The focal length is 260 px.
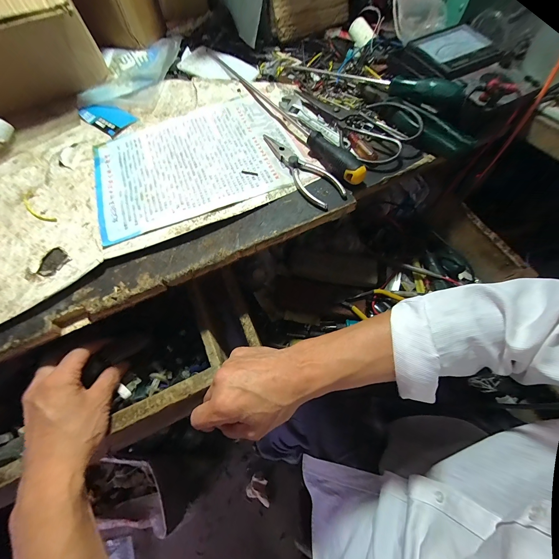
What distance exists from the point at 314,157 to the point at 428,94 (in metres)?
0.18

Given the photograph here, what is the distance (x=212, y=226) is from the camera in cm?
30.9

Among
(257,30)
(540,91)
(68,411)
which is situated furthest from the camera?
(257,30)

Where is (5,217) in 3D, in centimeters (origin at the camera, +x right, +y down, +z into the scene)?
(-35.6, -8.0, 33.3)

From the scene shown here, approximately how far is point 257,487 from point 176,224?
0.92m

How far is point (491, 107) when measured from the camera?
0.34 metres

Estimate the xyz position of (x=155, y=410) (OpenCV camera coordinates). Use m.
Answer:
(-0.140, 0.148, 0.288)

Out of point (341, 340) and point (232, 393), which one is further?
point (341, 340)

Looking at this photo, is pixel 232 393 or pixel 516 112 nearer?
pixel 232 393

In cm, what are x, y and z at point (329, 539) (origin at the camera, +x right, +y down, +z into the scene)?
(8.0, 42.0, 41.2)

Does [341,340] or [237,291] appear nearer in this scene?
[341,340]

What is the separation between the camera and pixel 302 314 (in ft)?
1.42

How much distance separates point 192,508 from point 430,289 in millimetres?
978

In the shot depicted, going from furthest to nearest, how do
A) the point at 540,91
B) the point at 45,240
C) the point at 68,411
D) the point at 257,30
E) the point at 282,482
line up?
the point at 282,482 > the point at 257,30 > the point at 540,91 > the point at 45,240 > the point at 68,411

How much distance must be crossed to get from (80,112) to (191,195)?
0.28m

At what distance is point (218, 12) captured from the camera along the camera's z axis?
49.3cm

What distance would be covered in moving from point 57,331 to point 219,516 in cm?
89.0

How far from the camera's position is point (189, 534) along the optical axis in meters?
0.80

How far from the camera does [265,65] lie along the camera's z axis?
1.512 ft

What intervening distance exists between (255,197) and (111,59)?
428mm

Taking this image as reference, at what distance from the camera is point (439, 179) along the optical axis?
0.44m

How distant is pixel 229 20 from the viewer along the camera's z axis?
48.0cm

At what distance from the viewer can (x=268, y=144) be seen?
36.5 cm
